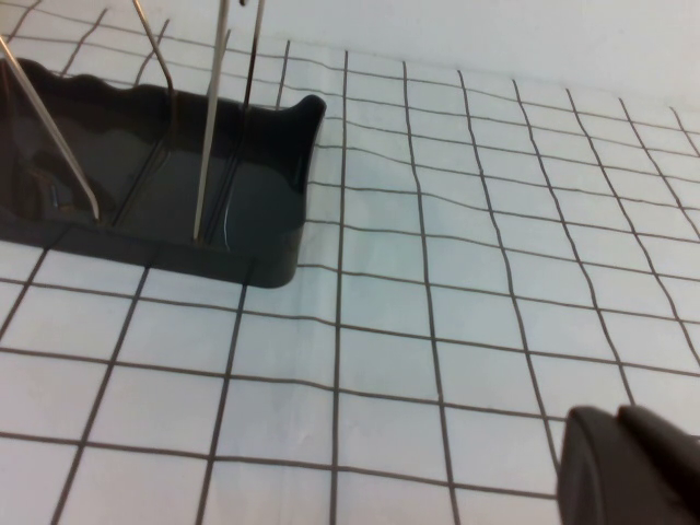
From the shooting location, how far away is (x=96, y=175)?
1.267 feet

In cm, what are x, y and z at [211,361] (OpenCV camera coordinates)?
(-6.1, 3.8, 29.8)

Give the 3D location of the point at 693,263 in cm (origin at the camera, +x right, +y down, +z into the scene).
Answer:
(22.1, -0.9, 42.8)

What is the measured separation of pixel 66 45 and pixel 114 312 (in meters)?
0.267

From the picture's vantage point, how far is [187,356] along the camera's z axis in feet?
0.977

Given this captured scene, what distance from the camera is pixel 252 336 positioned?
313mm

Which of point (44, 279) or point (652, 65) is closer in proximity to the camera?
point (44, 279)

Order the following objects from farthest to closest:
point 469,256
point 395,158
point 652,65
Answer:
1. point 652,65
2. point 395,158
3. point 469,256

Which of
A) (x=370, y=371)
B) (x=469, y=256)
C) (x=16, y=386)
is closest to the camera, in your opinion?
(x=16, y=386)

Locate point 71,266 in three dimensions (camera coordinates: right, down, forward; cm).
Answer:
(-13.4, -0.5, 32.4)

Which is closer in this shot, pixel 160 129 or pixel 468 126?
pixel 160 129

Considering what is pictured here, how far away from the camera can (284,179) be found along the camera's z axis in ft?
1.361

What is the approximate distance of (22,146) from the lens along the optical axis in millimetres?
385

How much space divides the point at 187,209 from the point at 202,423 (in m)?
0.147

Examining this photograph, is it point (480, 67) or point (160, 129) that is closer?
point (160, 129)

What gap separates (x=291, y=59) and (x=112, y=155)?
0.627ft

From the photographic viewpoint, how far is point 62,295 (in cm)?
31.0

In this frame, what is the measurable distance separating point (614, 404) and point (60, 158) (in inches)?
12.87

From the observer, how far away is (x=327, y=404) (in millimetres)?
293

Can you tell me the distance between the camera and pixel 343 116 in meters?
0.482

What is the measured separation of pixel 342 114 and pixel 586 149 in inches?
7.49

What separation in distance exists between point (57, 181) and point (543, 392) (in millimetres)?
282

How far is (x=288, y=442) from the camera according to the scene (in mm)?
275
